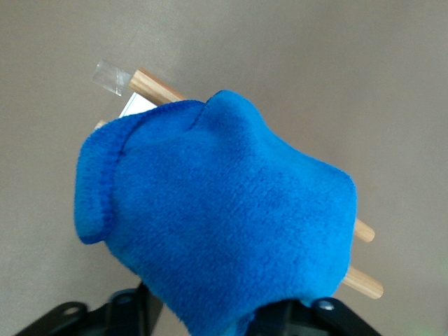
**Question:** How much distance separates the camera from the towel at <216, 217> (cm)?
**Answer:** 10.9

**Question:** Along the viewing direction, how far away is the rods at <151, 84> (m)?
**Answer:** 0.162

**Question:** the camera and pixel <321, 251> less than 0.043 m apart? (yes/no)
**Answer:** No

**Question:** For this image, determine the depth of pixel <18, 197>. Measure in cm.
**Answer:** 23.6

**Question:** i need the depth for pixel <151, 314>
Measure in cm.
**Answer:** 12.8

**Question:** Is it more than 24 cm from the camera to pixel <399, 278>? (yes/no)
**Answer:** Yes

